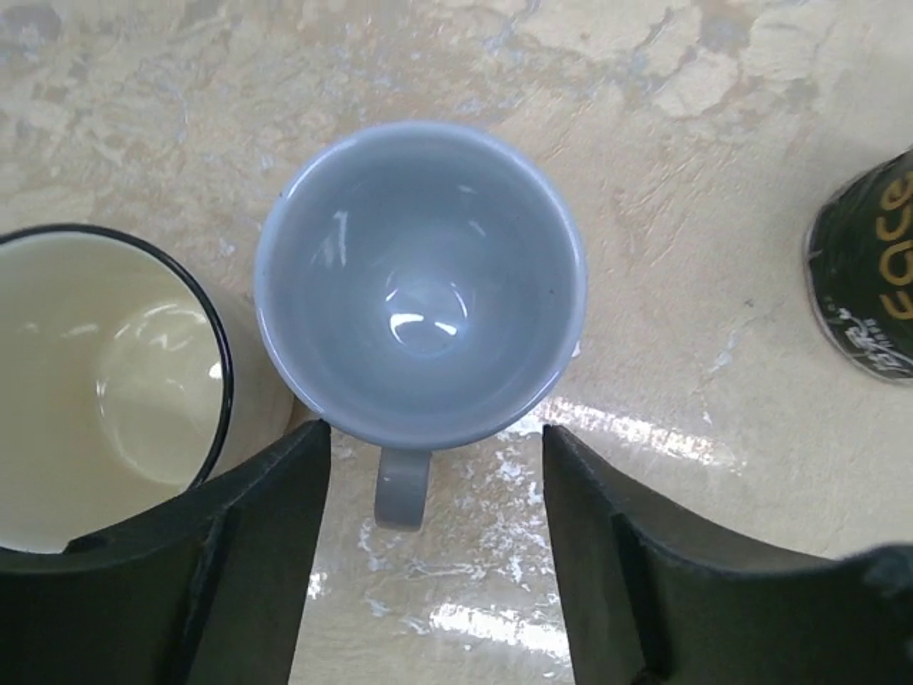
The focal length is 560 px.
Question: To push the white ceramic mug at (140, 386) toward the gripper, which side of it should your hand go on, left or right, as seen from the camera?
Answer: Left.

Question: If I nudge the white ceramic mug horizontally to increase its separation from the gripper, does it move right or left?
Answer: Left.

